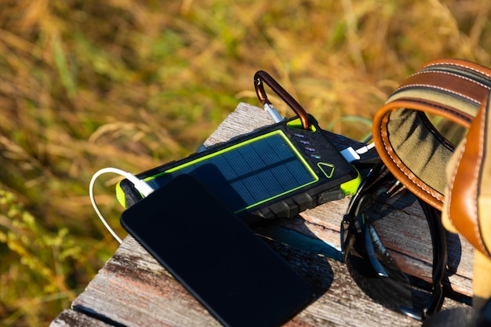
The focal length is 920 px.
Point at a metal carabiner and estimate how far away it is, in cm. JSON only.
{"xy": [281, 94], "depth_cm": 58.8}
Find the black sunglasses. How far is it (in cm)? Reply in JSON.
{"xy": [382, 245], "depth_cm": 55.6}
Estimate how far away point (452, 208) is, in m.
0.463
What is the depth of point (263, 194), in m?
0.551
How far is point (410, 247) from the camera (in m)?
0.554
